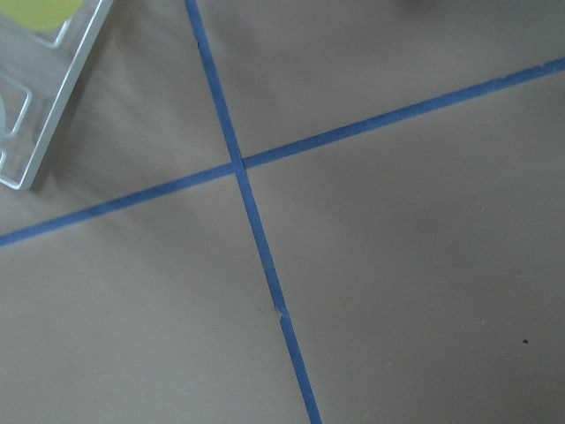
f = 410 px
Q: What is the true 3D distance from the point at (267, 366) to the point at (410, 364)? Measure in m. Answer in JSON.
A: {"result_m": 0.13}
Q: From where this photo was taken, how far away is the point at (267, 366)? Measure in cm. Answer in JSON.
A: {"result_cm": 37}
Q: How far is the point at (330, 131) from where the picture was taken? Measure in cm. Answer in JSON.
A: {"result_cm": 35}
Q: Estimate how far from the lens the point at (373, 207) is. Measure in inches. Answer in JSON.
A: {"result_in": 14}
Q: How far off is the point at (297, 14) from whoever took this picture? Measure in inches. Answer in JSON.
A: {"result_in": 14}
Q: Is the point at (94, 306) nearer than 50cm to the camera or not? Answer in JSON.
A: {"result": true}
